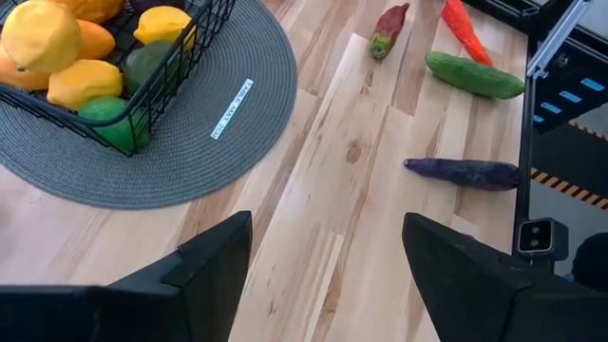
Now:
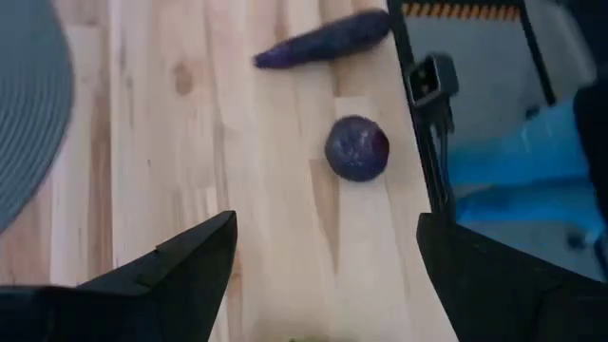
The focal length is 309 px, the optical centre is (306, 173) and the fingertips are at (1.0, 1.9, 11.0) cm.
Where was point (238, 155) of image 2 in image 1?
[369, 222]
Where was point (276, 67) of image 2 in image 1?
[419, 173]
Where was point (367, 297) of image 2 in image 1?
out of view
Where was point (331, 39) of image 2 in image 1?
[470, 172]
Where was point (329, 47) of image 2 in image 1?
[466, 176]
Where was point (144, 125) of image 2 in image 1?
[317, 170]
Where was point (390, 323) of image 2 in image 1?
out of view
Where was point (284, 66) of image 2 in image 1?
[425, 175]
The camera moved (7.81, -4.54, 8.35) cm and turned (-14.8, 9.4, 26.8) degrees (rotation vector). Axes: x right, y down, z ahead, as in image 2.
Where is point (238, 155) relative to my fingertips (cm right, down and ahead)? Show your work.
Match in image 1: (369, 222)
Lens distortion: small
Without the rotation = (369, 222) rotated by (14.8, -9.4, -26.8) degrees = (316, 123)
Parallax in x = 316 - 238 = 78 px
Pixels from centre = 316 - 306 = 10 px
Depth = (focal length * move right - pixels from centre * move ahead) / parallax = (309 * 7.81 - 10 * 8.35) / 78 = (2413.29 - 83.5) / 78 = 2329.79 / 78 = 29.9 cm
Right of the camera = (x - centre x) * depth / focal length = (238 - 306) * 29.9 / 309 = -6.6 cm
Down from the camera = (y - centre y) * depth / focal length = (155 - 173) * 29.9 / 309 = -1.7 cm
From the fingertips = (right, down, depth) - fingertips = (-6.6, -1.7, 29.9) - (1.0, 1.9, 11.0) = (-7.6, -3.6, 18.9) cm
Would the fingertips close on that exact spot? no
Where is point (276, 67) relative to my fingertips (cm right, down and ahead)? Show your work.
Match in image 1: (419, 173)
Lens distortion: small
Without the rotation = (419, 173) rotated by (14.8, -9.4, -26.8) degrees = (340, 55)
Parallax in x = 340 - 276 = 64 px
Pixels from centre = 340 - 306 = 34 px
Depth = (focal length * move right - pixels from centre * move ahead) / parallax = (309 * 7.81 - 34 * 8.35) / 64 = (2413.29 - 283.9) / 64 = 2129.39 / 64 = 33.3 cm
Right of the camera = (x - centre x) * depth / focal length = (276 - 306) * 33.3 / 309 = -3.2 cm
Down from the camera = (y - centre y) * depth / focal length = (67 - 173) * 33.3 / 309 = -11.4 cm
From the fingertips = (right, down, depth) - fingertips = (-3.2, -11.4, 33.3) - (1.0, 1.9, 11.0) = (-4.2, -13.3, 22.3) cm
Would the fingertips close on that exact spot? no
